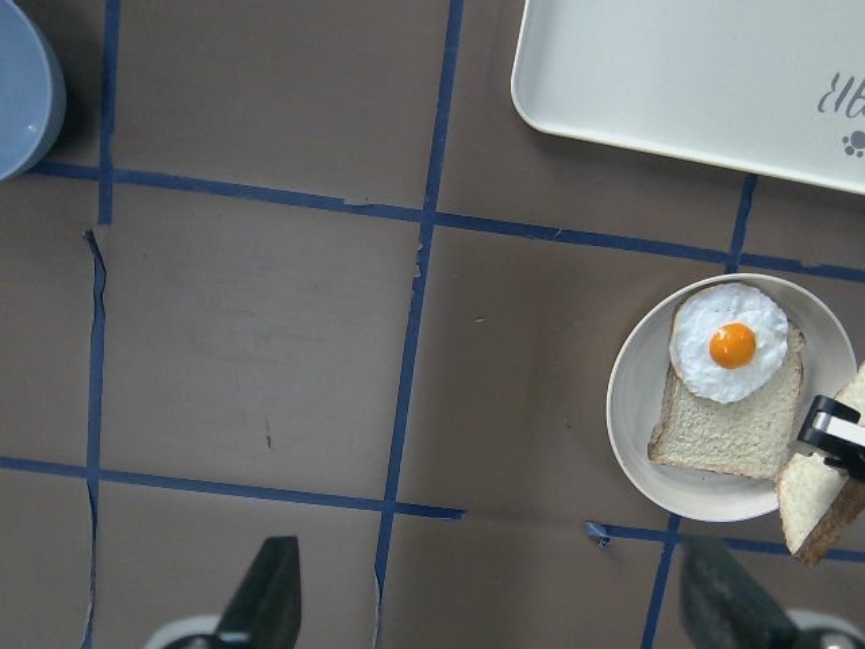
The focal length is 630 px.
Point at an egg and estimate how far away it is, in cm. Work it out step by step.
Location: (727, 341)
Opposite edges: (683, 383), (769, 297)
Apparent size = √((769 − 683)² + (383 − 297)²) = 122 px
True size ≈ 9.1 cm
Depth = focal length × true size ÷ apparent size = 630 × 9.1 ÷ 122 = 47.0 cm
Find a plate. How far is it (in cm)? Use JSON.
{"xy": [692, 494], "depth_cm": 50.9}
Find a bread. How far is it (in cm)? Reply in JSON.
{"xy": [821, 500], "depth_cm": 36.9}
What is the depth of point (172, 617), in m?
0.533
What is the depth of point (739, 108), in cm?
46.7
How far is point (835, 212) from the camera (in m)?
0.485
